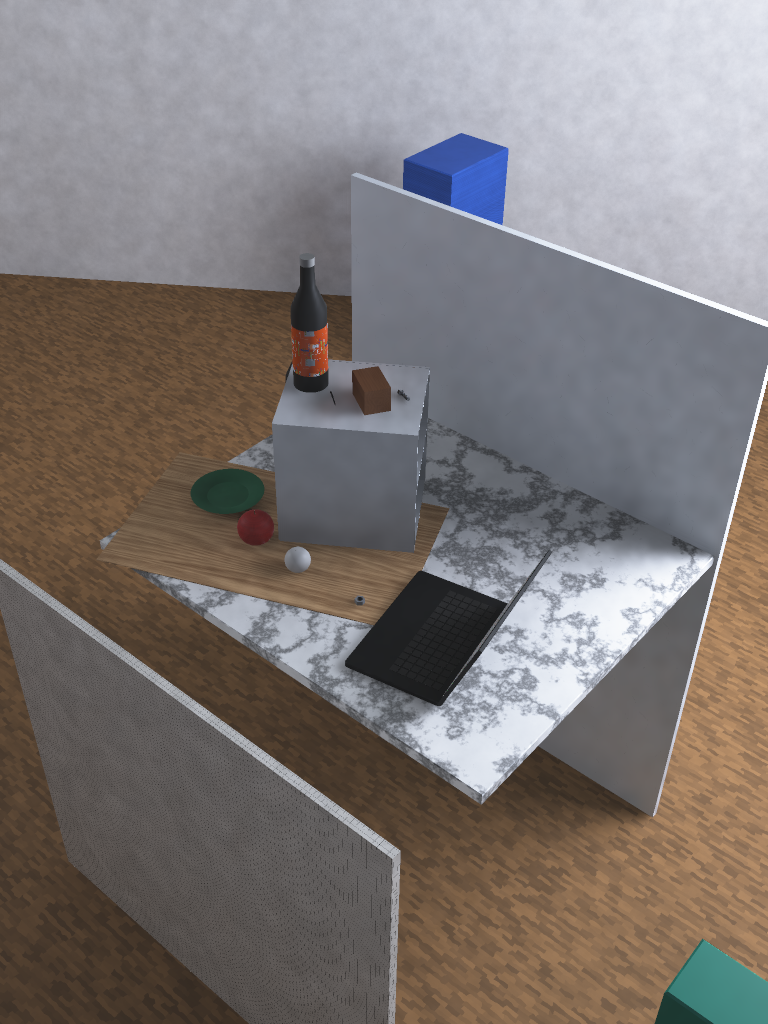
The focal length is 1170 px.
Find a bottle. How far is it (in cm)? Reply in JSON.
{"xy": [309, 332], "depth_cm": 242.2}
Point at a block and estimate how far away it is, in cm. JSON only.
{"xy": [371, 390], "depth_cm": 242.0}
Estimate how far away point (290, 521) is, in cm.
258.3
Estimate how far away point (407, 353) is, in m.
2.94
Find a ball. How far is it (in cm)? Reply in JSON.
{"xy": [297, 559], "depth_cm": 250.3}
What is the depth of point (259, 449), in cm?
289.6
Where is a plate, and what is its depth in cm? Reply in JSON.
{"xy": [227, 491], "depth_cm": 275.3}
